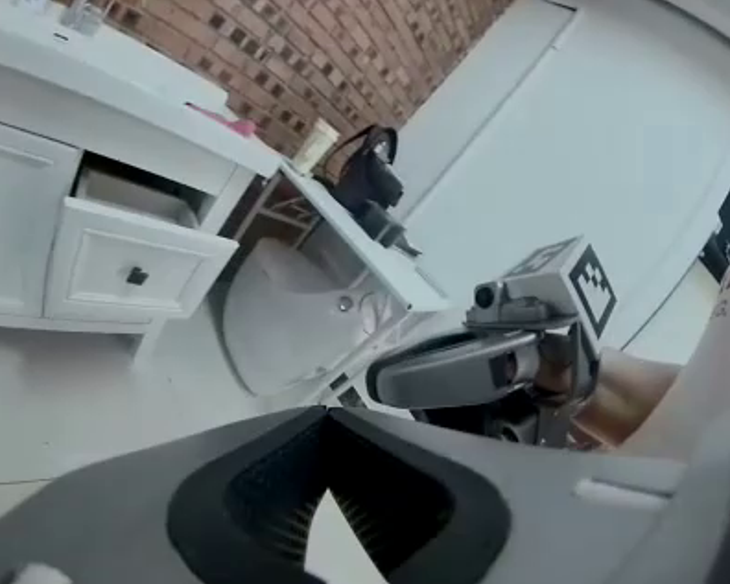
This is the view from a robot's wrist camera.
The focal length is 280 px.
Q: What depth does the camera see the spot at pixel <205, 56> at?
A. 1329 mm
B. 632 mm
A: B
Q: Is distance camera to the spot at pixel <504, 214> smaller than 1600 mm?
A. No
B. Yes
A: B
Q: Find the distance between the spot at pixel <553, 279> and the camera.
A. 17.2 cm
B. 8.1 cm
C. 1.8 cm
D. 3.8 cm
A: A
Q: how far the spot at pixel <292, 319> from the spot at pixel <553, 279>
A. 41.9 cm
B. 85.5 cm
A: B
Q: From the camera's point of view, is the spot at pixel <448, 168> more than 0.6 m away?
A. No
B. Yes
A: B
